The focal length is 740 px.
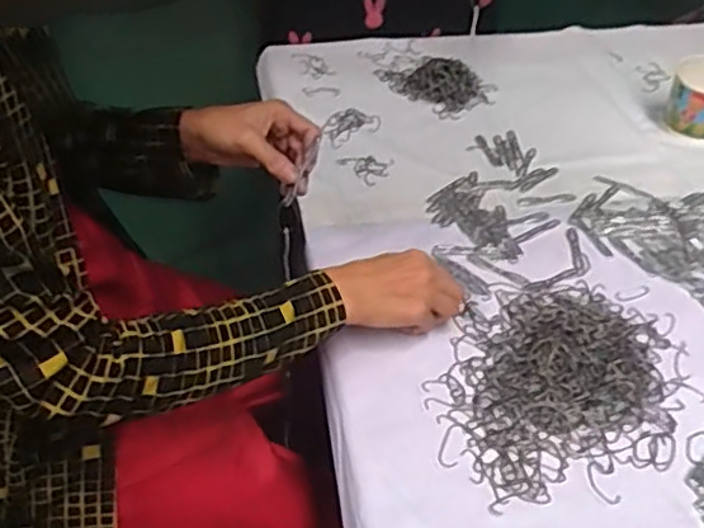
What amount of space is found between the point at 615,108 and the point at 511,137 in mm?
178

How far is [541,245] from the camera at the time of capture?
79.2 cm

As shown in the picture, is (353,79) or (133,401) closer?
(133,401)

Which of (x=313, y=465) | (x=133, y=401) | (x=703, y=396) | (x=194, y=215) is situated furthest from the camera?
(x=194, y=215)

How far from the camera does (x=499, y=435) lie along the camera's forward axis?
0.603 metres

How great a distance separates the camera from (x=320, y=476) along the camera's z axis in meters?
0.794

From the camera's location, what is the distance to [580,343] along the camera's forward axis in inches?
26.28

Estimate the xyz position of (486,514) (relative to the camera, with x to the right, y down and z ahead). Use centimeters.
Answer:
(10.1, 18.9, 54.9)

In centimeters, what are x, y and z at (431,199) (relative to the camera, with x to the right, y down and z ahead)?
(9.1, -7.2, 85.0)

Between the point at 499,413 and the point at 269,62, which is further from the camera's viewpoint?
the point at 269,62

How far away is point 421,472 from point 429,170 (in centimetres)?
42.4

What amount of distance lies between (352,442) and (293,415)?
0.309 meters

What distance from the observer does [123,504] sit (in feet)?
2.125

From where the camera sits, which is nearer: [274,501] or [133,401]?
[133,401]

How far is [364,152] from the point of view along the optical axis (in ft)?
3.046

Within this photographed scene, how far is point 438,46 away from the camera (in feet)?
3.774

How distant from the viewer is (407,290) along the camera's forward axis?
2.084 feet

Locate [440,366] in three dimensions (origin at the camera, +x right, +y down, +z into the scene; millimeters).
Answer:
(80, 92, 660)

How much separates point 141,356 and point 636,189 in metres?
0.623

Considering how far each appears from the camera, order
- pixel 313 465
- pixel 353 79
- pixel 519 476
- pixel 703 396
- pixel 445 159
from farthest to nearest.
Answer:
pixel 353 79, pixel 445 159, pixel 313 465, pixel 703 396, pixel 519 476

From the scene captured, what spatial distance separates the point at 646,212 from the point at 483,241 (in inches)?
7.76

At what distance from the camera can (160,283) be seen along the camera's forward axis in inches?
29.46

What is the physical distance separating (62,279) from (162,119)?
257mm
